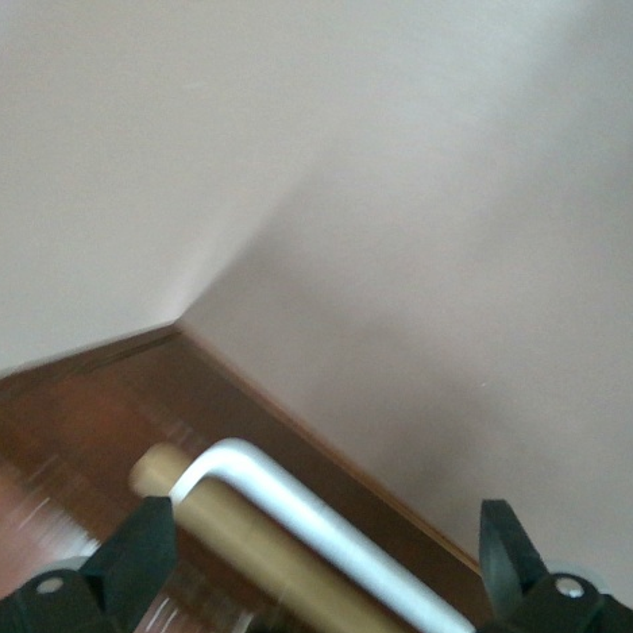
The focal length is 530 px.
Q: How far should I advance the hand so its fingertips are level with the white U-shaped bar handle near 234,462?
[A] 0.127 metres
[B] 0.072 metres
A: B
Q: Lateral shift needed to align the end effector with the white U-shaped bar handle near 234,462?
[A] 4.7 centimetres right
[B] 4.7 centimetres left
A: B
